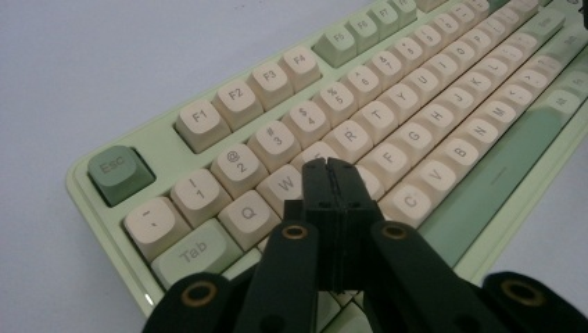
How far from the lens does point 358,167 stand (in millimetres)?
129

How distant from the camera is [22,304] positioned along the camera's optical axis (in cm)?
12.1

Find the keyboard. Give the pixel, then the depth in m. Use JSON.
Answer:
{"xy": [388, 97], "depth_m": 0.148}

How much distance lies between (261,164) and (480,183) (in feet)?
0.308

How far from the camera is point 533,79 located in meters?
0.165

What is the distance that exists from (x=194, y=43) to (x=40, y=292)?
16.6cm

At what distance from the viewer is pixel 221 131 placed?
13.0 cm

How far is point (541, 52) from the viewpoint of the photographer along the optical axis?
0.595 feet

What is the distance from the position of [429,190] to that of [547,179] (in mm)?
66

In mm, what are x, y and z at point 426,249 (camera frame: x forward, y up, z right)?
(64, -17, 28)

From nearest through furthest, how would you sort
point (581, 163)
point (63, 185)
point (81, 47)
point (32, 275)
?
point (32, 275) → point (63, 185) → point (581, 163) → point (81, 47)

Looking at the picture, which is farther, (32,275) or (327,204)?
(32,275)

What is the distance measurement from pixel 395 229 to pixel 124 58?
0.205 m

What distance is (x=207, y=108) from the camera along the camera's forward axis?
0.423ft

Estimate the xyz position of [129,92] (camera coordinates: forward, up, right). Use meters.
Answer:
(0.183, 0.046, -0.100)

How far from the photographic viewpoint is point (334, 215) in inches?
2.95

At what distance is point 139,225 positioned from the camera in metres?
0.105

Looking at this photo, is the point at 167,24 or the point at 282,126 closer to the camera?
the point at 282,126
